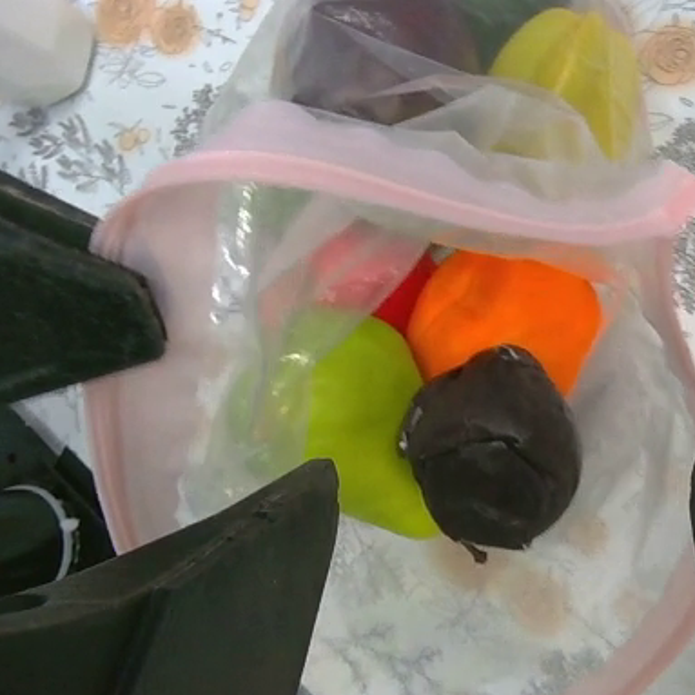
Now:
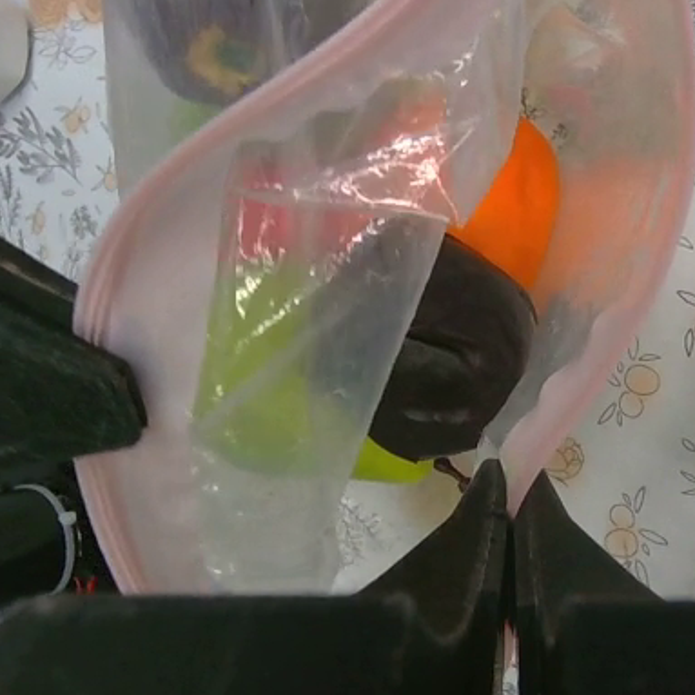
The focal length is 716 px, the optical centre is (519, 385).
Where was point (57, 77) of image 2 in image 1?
[116, 94]
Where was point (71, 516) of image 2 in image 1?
[73, 522]
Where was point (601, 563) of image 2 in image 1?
on the gripper
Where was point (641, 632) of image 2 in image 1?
on the gripper
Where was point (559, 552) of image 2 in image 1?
on the gripper
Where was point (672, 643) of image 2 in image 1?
on the gripper
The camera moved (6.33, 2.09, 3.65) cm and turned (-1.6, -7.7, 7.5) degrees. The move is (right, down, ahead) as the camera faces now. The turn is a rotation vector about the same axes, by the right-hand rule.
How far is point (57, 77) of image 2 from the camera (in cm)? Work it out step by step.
Match in image 1: (116, 94)
Lens distortion: too large to triangulate
Depth by eye ≈ 39.8 cm
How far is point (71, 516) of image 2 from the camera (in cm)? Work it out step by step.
Match in image 1: (73, 522)
Lens distortion: small
Corrected for the turn = (73, 522) rotated by (1.6, 7.7, -7.5) degrees = (217, 540)
Parallax in x = 217 - 71 = 146 px
Pixels from centre = 217 - 519 = -302 px
Depth = (focal length · move right - pixels from centre · move ahead) / parallax = (716 · 6.33 - (-302) · 3.65) / 146 = (4532.28 - (-1102.3)) / 146 = 5634.58 / 146 = 38.6 cm
